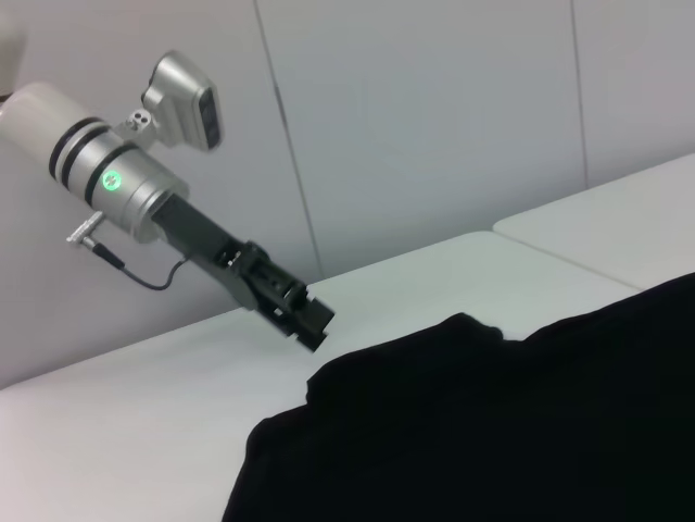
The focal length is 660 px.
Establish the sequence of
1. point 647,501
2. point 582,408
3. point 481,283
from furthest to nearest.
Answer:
point 481,283 > point 582,408 > point 647,501

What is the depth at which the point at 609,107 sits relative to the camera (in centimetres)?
90.0

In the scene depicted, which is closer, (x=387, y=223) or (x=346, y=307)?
(x=346, y=307)

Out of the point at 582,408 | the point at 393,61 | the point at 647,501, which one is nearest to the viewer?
the point at 647,501

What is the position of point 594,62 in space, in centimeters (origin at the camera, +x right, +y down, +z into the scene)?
(31.6, -26.3, 87.2)

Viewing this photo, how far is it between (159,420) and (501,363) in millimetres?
300

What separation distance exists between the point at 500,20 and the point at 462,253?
0.300 m

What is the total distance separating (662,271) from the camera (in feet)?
2.007

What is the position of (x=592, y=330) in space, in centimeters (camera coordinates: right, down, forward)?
(19.1, 5.4, 53.1)

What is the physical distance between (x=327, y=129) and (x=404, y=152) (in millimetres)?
106

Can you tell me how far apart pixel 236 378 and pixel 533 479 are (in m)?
0.313

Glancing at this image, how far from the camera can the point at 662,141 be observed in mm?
938

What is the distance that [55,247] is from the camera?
759 millimetres

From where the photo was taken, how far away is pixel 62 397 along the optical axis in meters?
0.671

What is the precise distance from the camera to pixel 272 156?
805 millimetres

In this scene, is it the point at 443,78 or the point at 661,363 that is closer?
the point at 661,363

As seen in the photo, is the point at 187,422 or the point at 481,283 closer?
the point at 187,422

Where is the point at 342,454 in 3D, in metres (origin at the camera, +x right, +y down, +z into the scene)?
(-0.008, 0.134, 0.462)

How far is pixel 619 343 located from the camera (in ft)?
1.662

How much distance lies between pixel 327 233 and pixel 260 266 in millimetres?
328

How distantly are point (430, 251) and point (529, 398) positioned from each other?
0.352 m

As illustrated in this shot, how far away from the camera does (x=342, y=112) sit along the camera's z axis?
2.657 feet

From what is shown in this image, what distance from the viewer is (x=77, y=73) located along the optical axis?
28.48 inches
